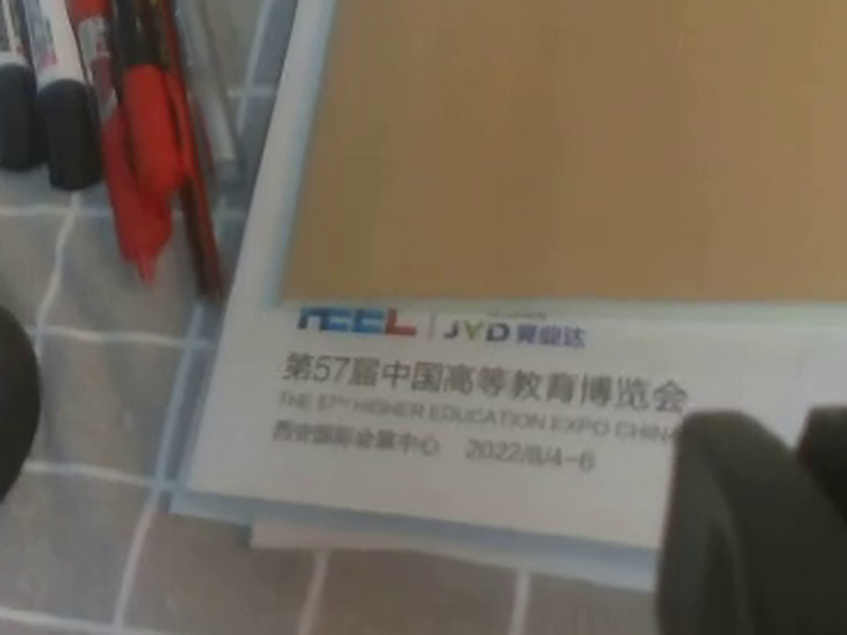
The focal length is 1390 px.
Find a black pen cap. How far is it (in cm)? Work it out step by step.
Position in the image: (65, 109)
Endpoints: (62, 82), (78, 187)
Span in the image = sqrt((78 - 62)^2 + (187 - 82)^2) = 106 px
Real span: about 3.3 cm
Distance from the camera = focal length * real span / span in the image = 1390 * 3.3 / 106 = 43.3 cm
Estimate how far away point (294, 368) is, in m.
0.341
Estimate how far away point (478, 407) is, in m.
0.318
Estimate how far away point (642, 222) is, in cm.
31.2
